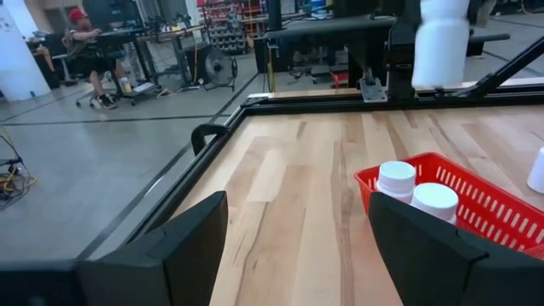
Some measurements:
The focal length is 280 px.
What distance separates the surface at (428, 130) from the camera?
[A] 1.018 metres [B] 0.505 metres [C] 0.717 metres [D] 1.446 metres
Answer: [B]
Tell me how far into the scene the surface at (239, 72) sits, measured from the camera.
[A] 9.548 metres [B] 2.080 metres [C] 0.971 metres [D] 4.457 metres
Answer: [D]
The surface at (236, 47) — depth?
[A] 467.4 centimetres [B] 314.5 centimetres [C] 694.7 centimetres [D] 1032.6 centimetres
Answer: [A]
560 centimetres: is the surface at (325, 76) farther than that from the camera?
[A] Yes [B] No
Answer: [B]
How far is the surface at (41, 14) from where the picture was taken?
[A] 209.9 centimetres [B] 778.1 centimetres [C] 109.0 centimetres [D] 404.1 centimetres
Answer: [D]
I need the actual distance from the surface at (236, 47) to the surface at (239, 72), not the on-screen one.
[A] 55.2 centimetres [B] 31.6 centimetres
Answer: [A]
